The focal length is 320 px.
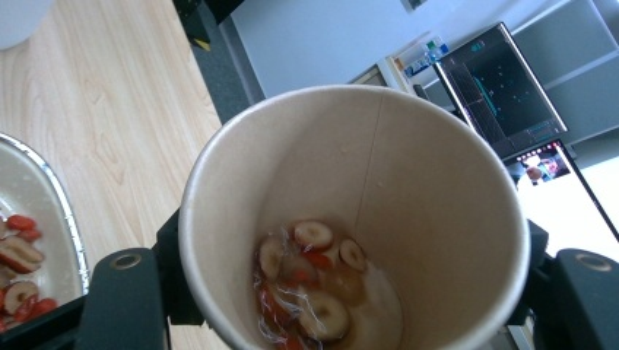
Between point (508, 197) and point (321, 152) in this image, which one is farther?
point (321, 152)

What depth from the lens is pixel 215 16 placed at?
1.53m

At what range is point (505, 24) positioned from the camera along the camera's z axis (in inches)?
62.42

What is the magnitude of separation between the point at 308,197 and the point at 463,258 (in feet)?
0.21

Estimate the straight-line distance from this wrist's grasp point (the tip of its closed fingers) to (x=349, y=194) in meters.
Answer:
0.02

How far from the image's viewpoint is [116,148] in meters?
0.35

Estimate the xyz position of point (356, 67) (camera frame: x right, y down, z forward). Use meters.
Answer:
(0.220, -0.489, 1.447)

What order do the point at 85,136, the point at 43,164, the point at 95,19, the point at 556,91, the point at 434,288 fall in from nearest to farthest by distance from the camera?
1. the point at 434,288
2. the point at 43,164
3. the point at 85,136
4. the point at 95,19
5. the point at 556,91

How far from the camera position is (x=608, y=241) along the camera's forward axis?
1.34 meters

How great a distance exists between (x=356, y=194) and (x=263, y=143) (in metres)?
0.05

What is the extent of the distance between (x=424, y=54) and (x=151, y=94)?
1.30 meters

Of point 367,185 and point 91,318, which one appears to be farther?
point 367,185

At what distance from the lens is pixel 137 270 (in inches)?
2.45

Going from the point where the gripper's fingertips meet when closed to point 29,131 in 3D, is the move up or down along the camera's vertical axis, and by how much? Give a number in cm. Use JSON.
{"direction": "up", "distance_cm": 4.6}

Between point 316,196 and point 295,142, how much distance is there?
3.3cm

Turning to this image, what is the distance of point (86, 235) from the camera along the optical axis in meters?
0.29

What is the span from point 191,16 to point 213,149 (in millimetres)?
1836

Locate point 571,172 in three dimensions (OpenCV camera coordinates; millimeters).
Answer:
(1163, -9, 1392)

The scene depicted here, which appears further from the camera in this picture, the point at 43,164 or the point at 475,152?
the point at 43,164

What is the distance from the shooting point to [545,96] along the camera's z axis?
1.45 m

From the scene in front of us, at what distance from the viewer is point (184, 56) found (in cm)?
50.9

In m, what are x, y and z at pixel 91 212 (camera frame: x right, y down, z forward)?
(-0.208, 0.036, 0.302)

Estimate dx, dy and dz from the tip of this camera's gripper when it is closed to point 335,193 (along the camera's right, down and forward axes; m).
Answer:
(0.002, 0.001, 0.019)

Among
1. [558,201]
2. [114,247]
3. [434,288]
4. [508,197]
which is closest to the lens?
[508,197]

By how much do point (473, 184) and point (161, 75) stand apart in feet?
1.54

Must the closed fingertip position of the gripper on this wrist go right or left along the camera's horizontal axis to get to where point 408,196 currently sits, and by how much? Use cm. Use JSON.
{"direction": "right", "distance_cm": 2.6}

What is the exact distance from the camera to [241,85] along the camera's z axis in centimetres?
171.7
